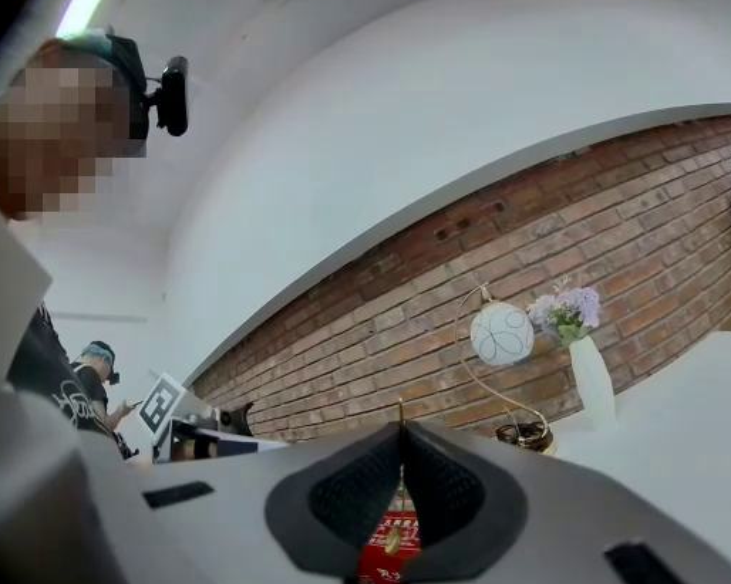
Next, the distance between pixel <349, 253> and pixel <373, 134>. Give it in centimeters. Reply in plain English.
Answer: I get 42.4 cm.
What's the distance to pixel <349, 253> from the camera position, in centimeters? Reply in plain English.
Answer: It's roughly 70.3 cm from the lens.
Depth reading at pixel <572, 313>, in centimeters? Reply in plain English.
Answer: 29.1 cm, roughly.
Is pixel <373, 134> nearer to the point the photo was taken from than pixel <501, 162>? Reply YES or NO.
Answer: NO.
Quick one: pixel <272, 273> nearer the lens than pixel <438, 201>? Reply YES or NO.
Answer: NO.
